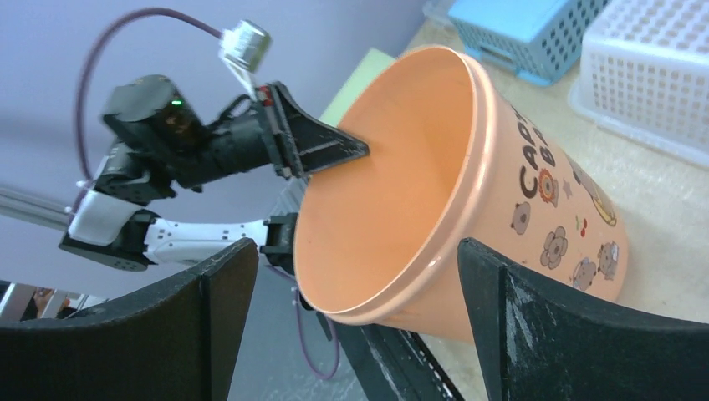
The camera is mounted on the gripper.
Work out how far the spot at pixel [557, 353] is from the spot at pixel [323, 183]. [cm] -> 34.0 cm
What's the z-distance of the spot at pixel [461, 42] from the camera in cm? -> 66.2 cm
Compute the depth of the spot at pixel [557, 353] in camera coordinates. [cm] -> 7.5 cm
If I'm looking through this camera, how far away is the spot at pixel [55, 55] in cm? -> 58.8 cm
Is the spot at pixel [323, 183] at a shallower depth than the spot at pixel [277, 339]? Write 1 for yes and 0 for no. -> 1
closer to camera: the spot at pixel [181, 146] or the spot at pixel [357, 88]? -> the spot at pixel [181, 146]
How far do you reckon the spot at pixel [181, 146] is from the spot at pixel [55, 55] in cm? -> 45.5 cm
